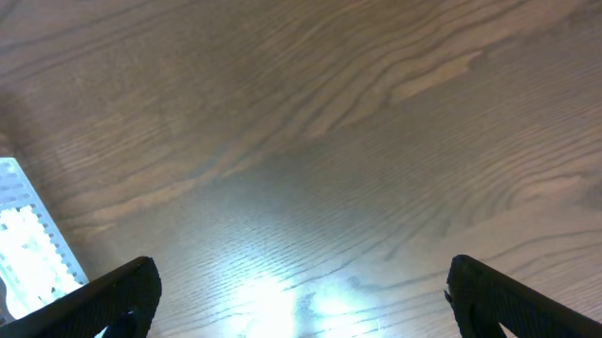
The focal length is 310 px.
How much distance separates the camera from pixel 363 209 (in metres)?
0.38

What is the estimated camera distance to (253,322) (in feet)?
1.30

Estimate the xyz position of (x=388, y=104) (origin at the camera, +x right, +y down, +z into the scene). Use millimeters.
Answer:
(104, -77, 366)

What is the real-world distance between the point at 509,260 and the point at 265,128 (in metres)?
0.35

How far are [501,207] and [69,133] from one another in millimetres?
537

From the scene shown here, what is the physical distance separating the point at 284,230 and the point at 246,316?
0.13 metres

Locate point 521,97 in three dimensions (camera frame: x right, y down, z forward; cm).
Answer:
(26.5, -8.6, 36.8)

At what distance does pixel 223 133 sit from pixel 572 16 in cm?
42.9

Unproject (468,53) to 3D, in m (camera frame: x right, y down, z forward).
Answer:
(0.197, -0.136, 0.360)

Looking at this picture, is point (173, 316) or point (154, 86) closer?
point (154, 86)

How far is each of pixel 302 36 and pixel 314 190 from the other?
0.18 m

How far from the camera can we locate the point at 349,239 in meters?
0.39

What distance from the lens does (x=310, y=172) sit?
374 millimetres

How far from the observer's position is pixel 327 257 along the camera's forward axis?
38.8cm

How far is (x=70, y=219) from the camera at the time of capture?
376mm

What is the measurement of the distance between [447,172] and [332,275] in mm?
193

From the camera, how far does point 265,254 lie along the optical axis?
1.266 ft

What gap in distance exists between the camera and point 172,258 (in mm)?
385

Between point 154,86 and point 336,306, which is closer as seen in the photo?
point 154,86

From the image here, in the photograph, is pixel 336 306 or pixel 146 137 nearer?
pixel 146 137

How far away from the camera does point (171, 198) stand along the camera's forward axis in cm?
37.5
